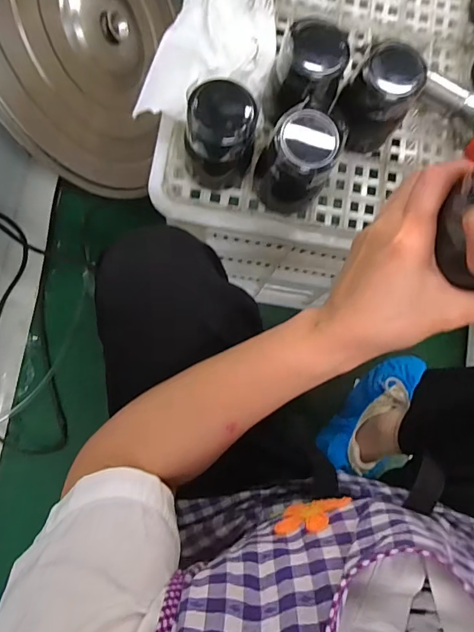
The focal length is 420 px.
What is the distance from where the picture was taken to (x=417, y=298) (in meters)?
0.245

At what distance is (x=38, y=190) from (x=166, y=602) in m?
0.713

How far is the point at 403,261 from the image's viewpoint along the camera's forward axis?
237mm

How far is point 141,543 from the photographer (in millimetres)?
237

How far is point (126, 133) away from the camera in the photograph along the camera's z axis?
674 millimetres

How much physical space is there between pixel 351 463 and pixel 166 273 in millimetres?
463

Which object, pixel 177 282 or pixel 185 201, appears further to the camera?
pixel 185 201

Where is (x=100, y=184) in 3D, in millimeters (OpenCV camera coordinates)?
(-204, -196, 622)

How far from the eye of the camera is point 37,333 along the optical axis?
74.0 cm

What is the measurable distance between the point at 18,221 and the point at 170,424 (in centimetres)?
59.3

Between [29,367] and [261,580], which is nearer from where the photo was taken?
[261,580]

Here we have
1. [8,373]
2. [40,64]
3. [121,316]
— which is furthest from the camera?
[8,373]

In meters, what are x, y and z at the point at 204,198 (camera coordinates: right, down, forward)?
(-0.033, -0.121, 0.430)

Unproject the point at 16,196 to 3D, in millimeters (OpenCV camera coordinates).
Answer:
(-386, -208, 728)

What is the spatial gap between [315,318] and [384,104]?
22.8 cm

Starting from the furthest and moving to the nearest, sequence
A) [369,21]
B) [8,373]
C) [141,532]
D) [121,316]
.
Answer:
1. [8,373]
2. [369,21]
3. [121,316]
4. [141,532]

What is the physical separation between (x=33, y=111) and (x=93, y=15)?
18.8 centimetres

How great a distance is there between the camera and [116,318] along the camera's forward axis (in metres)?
0.354

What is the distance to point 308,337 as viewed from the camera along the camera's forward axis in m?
0.275

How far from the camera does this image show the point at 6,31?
0.499 meters

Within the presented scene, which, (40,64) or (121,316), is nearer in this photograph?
(121,316)

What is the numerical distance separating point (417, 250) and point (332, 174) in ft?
0.803

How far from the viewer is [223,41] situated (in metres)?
0.444
